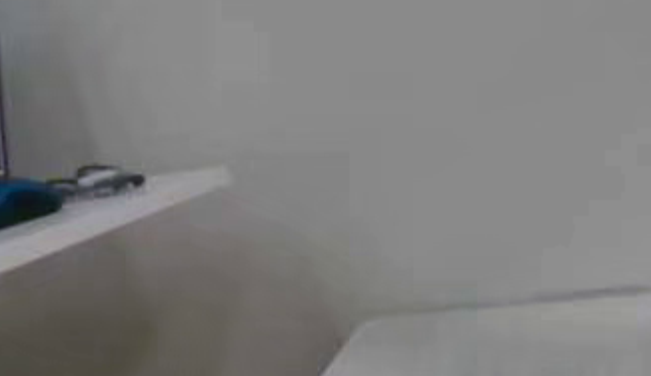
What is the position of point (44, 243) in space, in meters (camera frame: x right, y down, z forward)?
(-0.185, 0.038, 0.465)

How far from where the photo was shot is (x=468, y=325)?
2.244ft

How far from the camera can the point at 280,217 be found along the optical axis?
80.2 cm

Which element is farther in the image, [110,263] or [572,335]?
[110,263]

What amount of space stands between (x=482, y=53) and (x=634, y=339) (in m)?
0.33

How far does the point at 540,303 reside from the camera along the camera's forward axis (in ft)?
2.29

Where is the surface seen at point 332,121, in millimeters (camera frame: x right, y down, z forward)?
(11, -74, 757)

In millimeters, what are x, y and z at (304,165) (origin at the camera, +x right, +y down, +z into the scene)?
(-21, -25, 779)

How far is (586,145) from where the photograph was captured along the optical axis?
26.18 inches

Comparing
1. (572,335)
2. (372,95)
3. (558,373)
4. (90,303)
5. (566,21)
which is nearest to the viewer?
(558,373)

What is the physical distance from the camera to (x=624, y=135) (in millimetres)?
650

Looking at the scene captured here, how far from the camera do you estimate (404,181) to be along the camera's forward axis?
2.432 feet

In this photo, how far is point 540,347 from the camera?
23.24 inches

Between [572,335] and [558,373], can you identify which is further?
[572,335]

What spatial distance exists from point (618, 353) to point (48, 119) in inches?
28.70

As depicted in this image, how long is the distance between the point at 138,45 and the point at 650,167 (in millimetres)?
596

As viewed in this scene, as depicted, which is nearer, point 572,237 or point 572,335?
point 572,335

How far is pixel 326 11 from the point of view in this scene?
2.414ft

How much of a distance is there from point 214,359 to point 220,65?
1.226 feet

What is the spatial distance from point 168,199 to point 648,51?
47.9cm

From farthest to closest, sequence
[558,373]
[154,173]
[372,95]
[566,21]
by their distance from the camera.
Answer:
[154,173] > [372,95] > [566,21] > [558,373]

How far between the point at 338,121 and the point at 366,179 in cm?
7.2

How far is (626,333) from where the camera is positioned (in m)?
0.58
